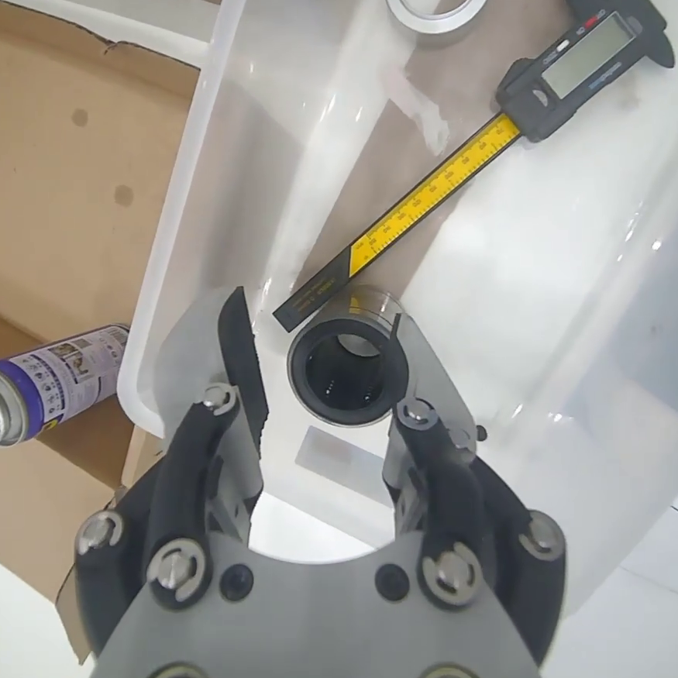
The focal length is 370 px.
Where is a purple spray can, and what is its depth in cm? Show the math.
Position in the image: (36, 386)
Edge pixels: (23, 353), (47, 429)
Apparent span = √((47 − 23)² + (429 − 353)²) = 80 px
Physical span ≈ 4.1 cm
Distance from the camera = focal length × physical span ÷ apparent span = 370 × 4.1 ÷ 80 = 19.0 cm
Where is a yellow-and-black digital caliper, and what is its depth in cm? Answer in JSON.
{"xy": [523, 112], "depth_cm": 16.3}
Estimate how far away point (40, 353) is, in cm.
19.3
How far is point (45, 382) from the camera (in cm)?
18.3
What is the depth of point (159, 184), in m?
0.229
